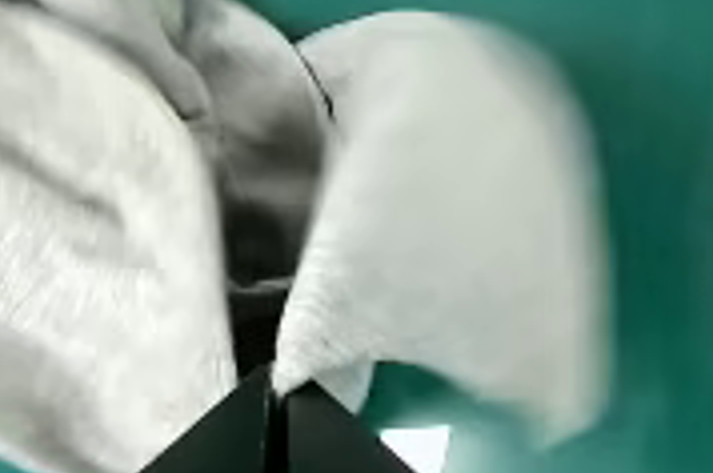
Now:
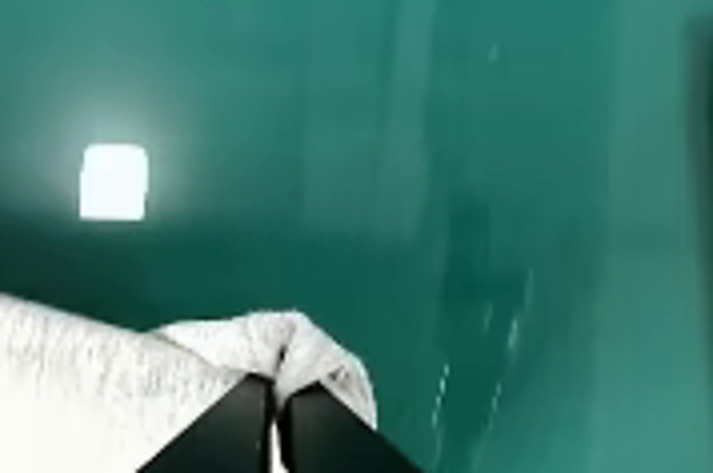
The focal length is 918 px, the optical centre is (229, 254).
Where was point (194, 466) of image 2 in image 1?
on the gripper
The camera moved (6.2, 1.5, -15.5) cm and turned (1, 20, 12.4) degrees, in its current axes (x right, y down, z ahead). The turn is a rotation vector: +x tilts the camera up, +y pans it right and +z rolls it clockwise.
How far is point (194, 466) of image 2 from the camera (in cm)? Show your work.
Match in image 1: it moves with the camera, so can't triangulate
Estimated depth ≈ 12.2 cm
